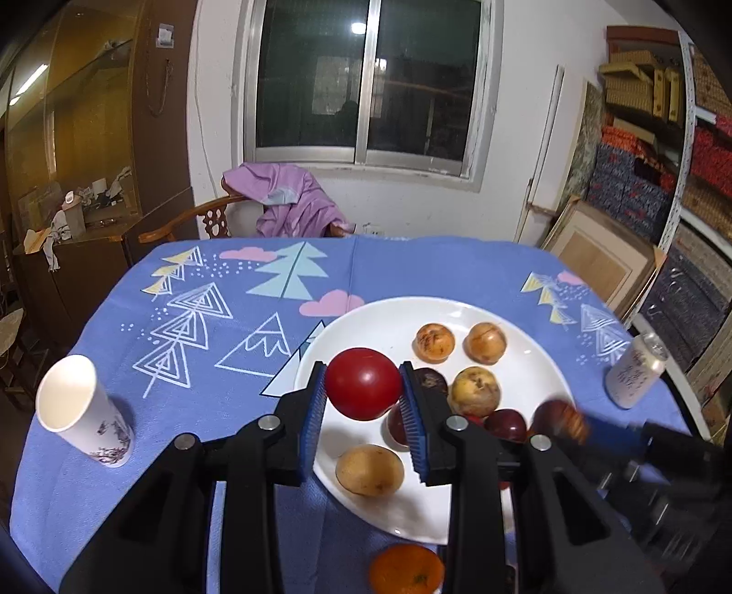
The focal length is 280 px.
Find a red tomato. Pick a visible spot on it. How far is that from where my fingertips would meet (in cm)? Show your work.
Where the fingertips would meet: pixel (361, 374), depth ≈ 13.1 cm
Red tomato: pixel (364, 383), depth ≈ 10.1 cm
Ahead = object depth - fingertip depth = 10.1 - 13.1 = -3.0 cm
Right of the fingertips ≈ 0.1 cm
Down from the fingertips ≈ -0.4 cm
Total distance = √(ahead² + right² + down²) = √((-3.0)² + 0.1² + (-0.4)²) = 3.0 cm
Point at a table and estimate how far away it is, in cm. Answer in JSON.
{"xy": [229, 389], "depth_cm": 23.6}
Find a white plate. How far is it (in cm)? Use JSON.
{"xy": [389, 320], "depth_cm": 30.1}
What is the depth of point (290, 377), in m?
0.253
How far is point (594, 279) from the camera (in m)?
0.928
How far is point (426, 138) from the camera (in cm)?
118.4
